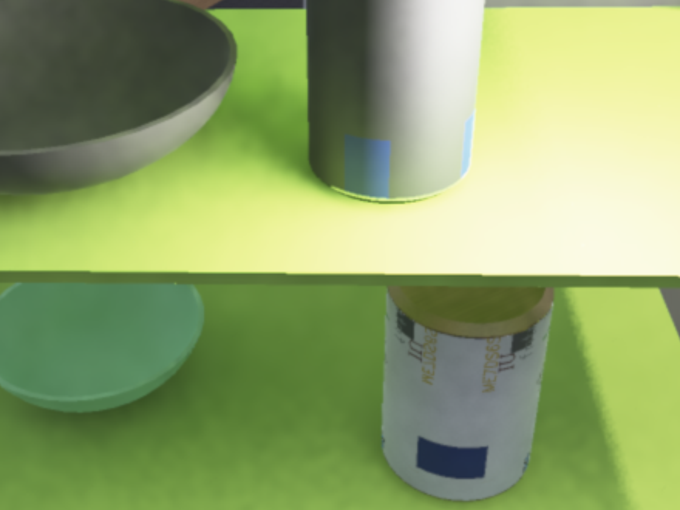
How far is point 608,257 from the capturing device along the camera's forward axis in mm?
365

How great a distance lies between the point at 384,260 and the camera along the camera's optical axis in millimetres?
363

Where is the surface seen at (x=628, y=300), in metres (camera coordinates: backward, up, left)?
(-0.620, -0.027, -0.174)

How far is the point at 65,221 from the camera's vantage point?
383 millimetres

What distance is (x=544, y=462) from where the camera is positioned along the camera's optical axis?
513mm

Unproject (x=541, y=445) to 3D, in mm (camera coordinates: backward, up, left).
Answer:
(-523, -97, -102)

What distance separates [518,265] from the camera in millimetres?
361

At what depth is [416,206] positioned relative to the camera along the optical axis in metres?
0.392

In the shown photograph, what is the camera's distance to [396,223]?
38.3 cm

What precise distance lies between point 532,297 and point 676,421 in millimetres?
148

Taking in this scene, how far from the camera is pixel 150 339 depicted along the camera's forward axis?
0.581 metres
